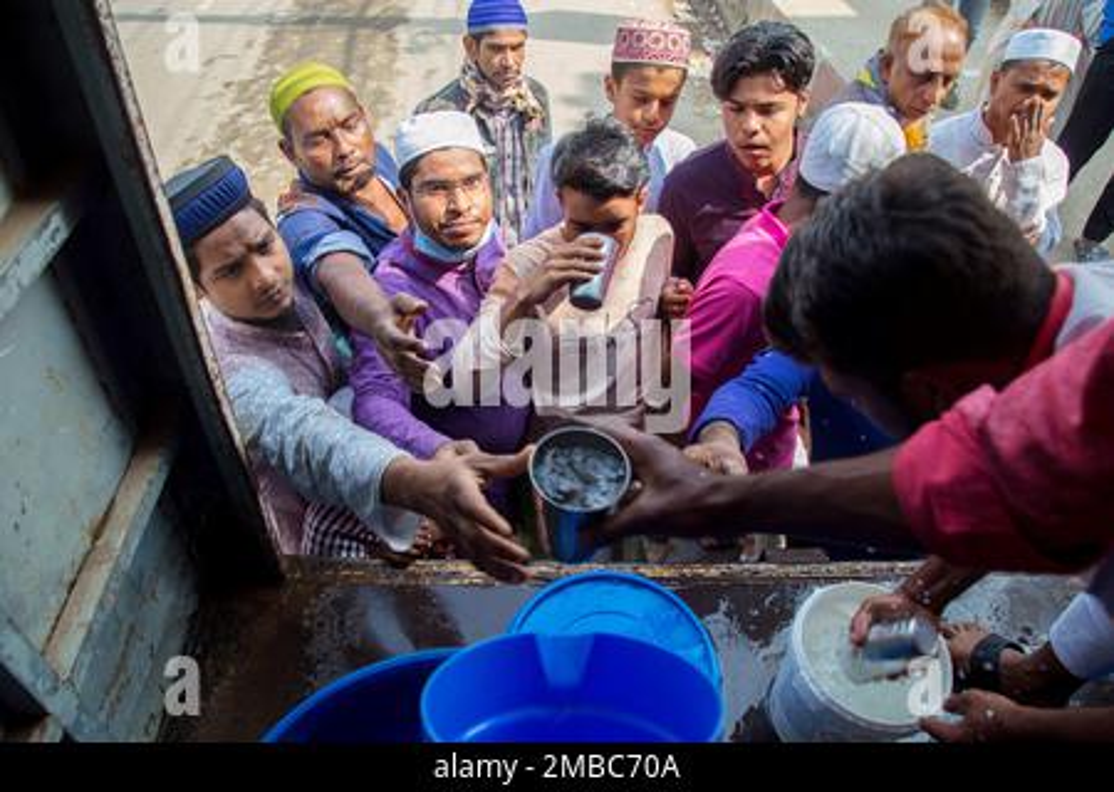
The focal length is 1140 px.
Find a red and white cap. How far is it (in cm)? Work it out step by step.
Pixel: (652, 43)
Edges: (615, 40), (691, 45)
Apparent span = sqrt((691 - 615)^2 + (45 - 40)^2) = 76 px
Actual span: about 18.6 cm
Distance = focal length * actual span / apparent span = 1140 * 18.6 / 76 = 279.0 cm
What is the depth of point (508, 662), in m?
1.364
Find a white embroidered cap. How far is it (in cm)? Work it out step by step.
Pixel: (850, 144)
Edges: (800, 172), (897, 122)
Apparent span = sqrt((897 - 800)^2 + (172 - 122)^2) = 109 px
Actual span: about 18.6 cm
Distance = focal length * actual span / apparent span = 1140 * 18.6 / 109 = 194.5 cm
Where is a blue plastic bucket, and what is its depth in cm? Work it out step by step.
Pixel: (570, 694)
Edges: (424, 691), (721, 699)
Apparent span = sqrt((721 - 424)^2 + (699 - 691)^2) = 297 px
Actual span: about 35.8 cm
Distance = focal length * actual span / apparent span = 1140 * 35.8 / 297 = 137.4 cm
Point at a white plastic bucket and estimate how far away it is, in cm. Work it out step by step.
Pixel: (833, 694)
Edges: (788, 652), (934, 714)
Apparent span = sqrt((934 - 788)^2 + (714 - 652)^2) = 159 px
Actual span: about 20.3 cm
Distance = focal length * actual span / apparent span = 1140 * 20.3 / 159 = 145.5 cm
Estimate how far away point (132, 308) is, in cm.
151.9
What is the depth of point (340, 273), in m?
2.092
